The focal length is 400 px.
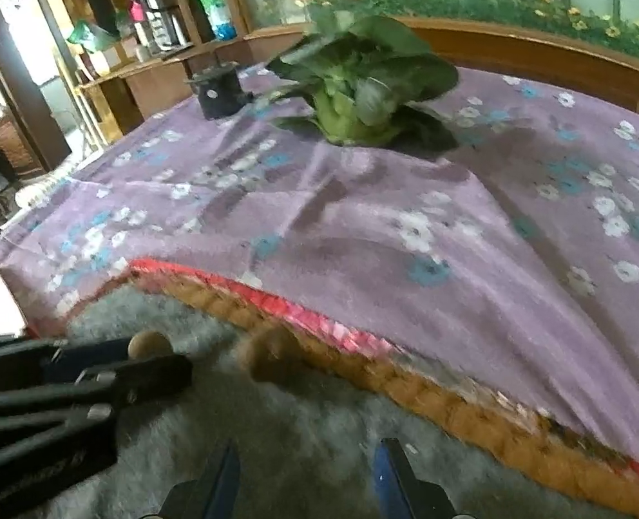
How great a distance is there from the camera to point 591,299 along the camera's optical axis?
0.176 metres

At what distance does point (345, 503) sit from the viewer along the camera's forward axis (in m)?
0.121

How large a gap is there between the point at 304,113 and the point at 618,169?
1.035 ft

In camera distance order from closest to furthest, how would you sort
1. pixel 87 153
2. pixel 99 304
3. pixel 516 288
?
pixel 516 288 → pixel 99 304 → pixel 87 153

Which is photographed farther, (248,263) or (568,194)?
(568,194)

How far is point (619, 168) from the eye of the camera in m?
0.271

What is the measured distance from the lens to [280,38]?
124.3 cm

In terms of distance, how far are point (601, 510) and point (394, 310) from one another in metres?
0.128

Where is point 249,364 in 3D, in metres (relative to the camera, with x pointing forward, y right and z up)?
(0.152, -0.028, -0.041)

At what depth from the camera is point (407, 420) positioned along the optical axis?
0.139 meters

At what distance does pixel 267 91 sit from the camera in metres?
0.504

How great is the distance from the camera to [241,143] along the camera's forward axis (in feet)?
1.266

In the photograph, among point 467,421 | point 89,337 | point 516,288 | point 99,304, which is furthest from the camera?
point 99,304

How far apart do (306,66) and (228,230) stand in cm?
14.8

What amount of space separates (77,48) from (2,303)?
1954 mm

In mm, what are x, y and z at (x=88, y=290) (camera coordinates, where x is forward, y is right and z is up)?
(258, -170, -15)

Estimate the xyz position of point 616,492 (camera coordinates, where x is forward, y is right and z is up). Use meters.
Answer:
(0.095, 0.111, -0.075)

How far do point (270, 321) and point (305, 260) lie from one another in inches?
1.83

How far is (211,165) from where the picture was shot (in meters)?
0.362

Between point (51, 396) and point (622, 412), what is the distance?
21.7cm

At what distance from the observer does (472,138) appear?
32.1 centimetres

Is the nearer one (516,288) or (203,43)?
(516,288)

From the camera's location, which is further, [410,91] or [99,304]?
[410,91]
